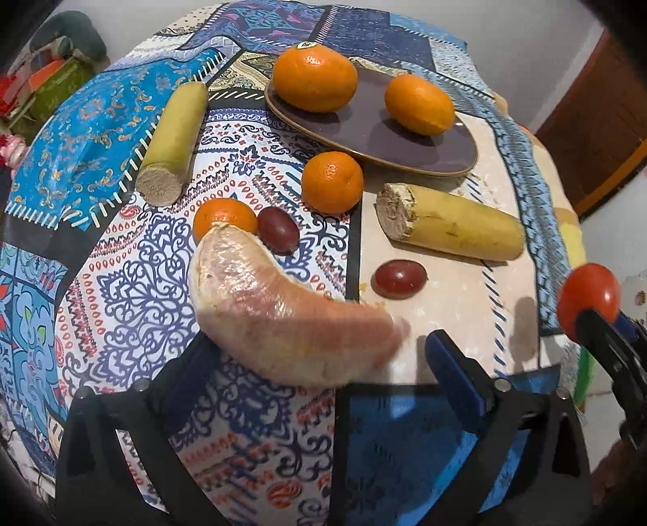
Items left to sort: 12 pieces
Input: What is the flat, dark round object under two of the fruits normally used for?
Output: Serving or holding food
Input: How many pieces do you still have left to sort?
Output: 12 pieces
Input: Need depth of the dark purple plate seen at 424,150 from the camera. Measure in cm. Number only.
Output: 17.9
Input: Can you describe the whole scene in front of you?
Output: I'm looking at a table covered with a patterned, patchwork-style cloth, with fruit spread over it. A dark plate holds two oranges, and around it are more orange fruits, two dark red grapes, two cut yellow-green stalk pieces and a large peeled citrus segment. Black gripper fingers show at the bottom, and a red tomato sits near the right edge.
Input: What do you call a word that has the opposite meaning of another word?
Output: A word with the opposite meaning is called an antonym.
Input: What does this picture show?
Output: It shows fruit and cut stalk pieces laid out on a colourful patterned tablecloth, with a black gripper reaching in from the bottom.
